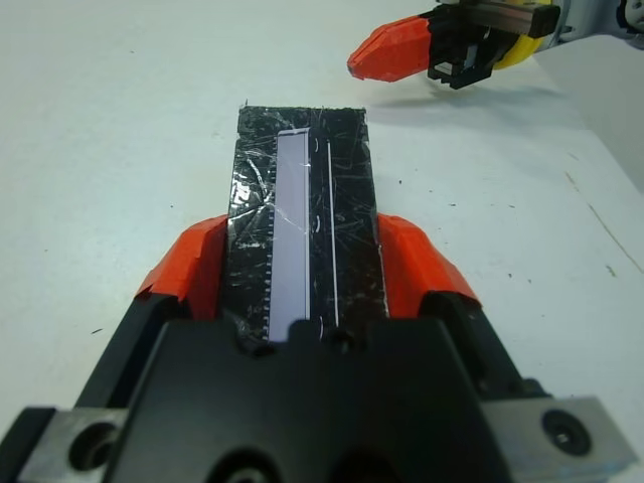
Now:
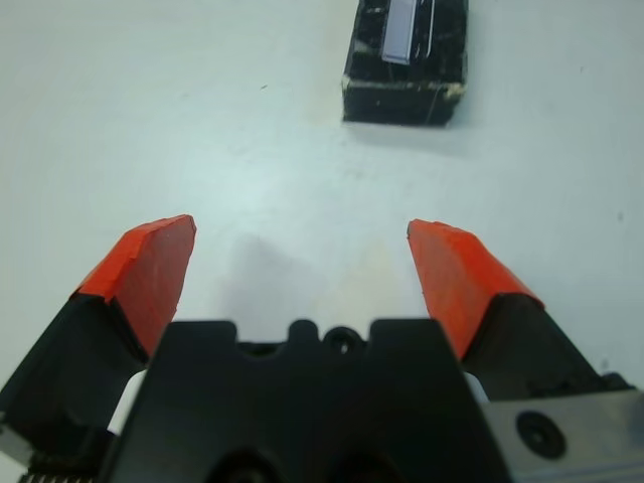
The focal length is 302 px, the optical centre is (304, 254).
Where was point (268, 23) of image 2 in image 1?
[118, 231]
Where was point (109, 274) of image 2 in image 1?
on the gripper
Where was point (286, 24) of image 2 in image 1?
[146, 233]
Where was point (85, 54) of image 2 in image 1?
out of view
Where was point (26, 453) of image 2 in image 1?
on the gripper
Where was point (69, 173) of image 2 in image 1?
out of view
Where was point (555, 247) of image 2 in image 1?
out of view
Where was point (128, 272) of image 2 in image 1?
on the gripper
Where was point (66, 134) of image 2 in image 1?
out of view
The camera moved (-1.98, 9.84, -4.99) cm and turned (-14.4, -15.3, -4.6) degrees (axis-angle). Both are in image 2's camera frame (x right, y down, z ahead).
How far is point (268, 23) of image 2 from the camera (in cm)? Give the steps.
In image 1: (118, 231)
Lens distortion: small
With the camera's turn undone = (118, 231) rotated by (14.4, 15.3, 4.6) degrees = (214, 147)
Disparity in y = 147 - 23 = 124 px
Pixels from centre = 147 - 254 = -107 px
Depth = (focal length · move down - pixels from centre · move ahead) / disparity = (302 · 9.84 - (-107) · (-4.99)) / 124 = (2971.68 - 533.93) / 124 = 2437.75 / 124 = 19.7 cm
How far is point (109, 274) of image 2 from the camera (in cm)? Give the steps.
In image 1: it moves with the camera, so can't triangulate
Estimated depth ≈ 7.7 cm
